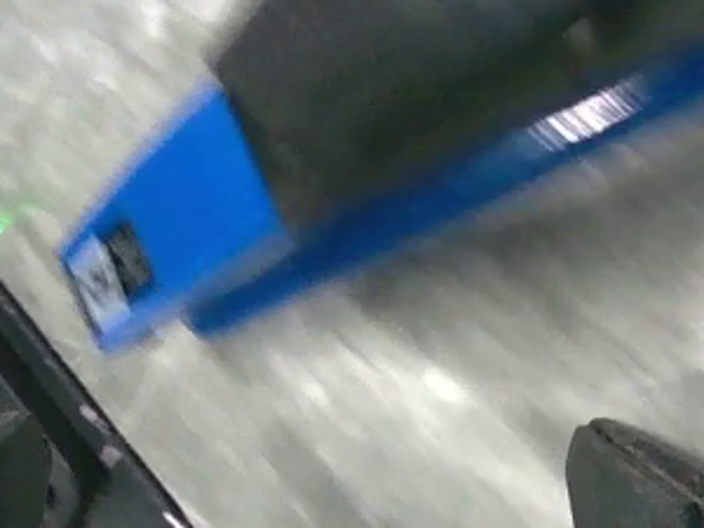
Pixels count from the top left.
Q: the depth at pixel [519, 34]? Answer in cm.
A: ~8.9 cm.
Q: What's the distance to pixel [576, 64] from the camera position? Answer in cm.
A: ~9.2 cm.
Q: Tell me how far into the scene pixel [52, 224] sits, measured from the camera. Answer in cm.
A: ~24.0 cm.
